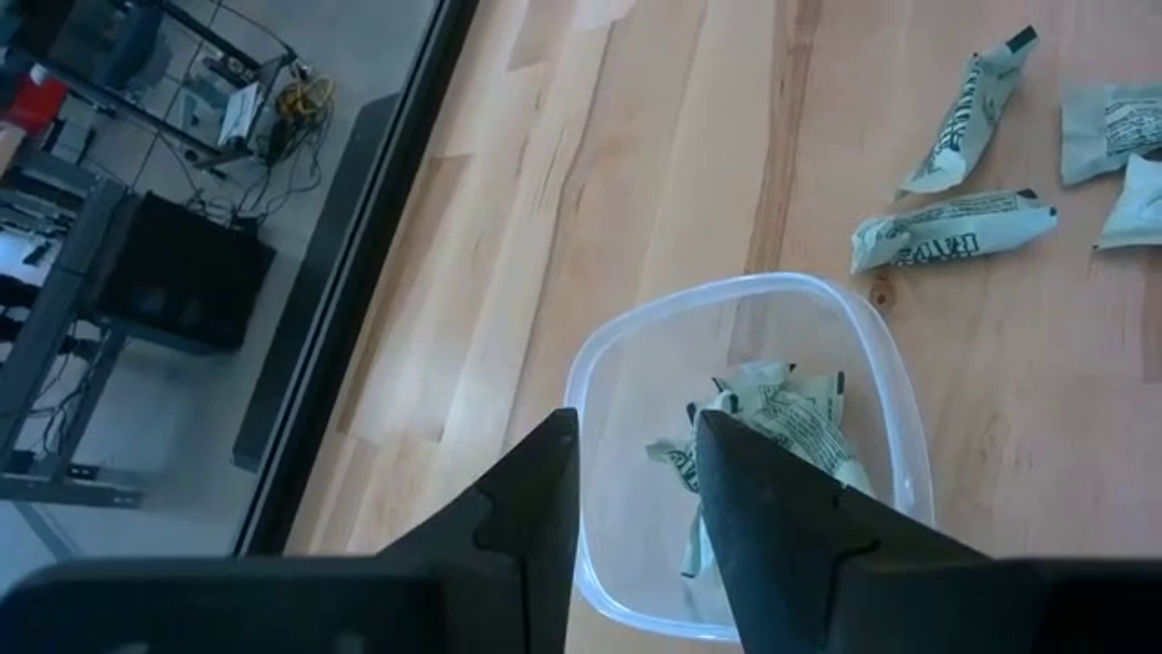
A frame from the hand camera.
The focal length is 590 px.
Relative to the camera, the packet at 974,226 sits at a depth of 16.6cm.
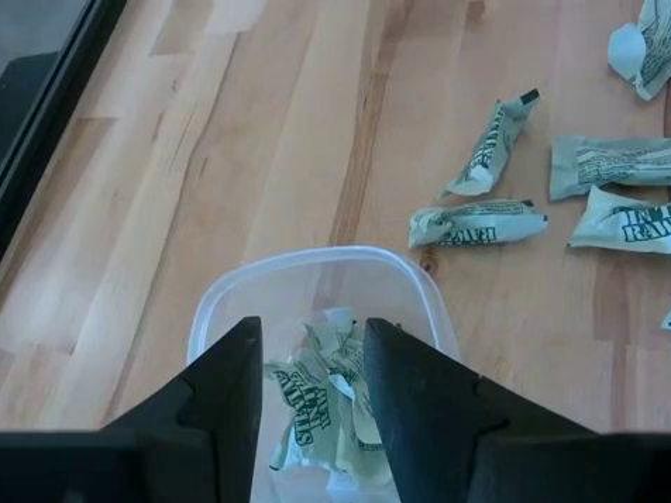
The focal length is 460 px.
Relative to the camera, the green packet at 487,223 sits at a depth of 18.4cm.
